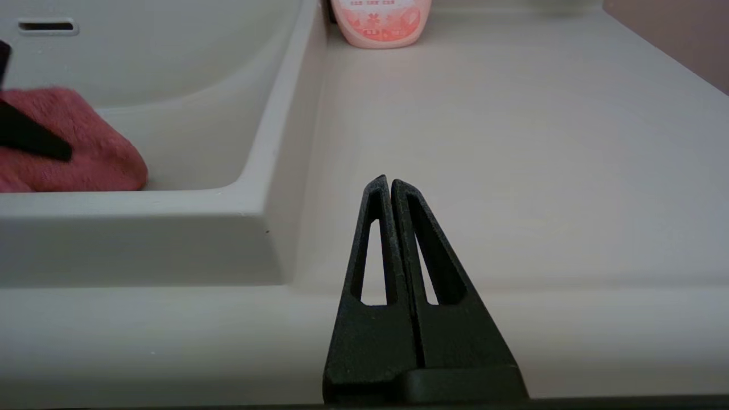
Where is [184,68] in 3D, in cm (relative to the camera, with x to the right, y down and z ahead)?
(-20.5, -15.6, 41.2)

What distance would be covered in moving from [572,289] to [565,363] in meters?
0.044

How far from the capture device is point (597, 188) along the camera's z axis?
0.252m

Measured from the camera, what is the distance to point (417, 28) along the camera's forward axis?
392 millimetres

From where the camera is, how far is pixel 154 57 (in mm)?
408

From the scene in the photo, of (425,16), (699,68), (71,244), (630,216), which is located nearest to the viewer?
(71,244)

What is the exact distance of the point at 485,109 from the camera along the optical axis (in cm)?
31.7

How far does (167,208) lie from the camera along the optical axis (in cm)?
16.2

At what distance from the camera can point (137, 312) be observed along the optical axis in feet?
0.605

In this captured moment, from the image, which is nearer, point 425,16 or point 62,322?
point 62,322

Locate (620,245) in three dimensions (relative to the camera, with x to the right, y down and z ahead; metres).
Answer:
(0.153, 0.023, 0.220)

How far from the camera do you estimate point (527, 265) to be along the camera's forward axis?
0.212 m

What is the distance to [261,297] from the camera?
7.46 inches

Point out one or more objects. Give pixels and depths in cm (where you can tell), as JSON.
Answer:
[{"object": "towel", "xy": [77, 146]}, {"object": "counter", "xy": [512, 142], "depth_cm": 28.6}]

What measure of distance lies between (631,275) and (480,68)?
24.3cm

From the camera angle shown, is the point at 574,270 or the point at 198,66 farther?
the point at 198,66

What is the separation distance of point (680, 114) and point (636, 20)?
292mm

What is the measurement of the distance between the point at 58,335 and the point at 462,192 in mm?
239
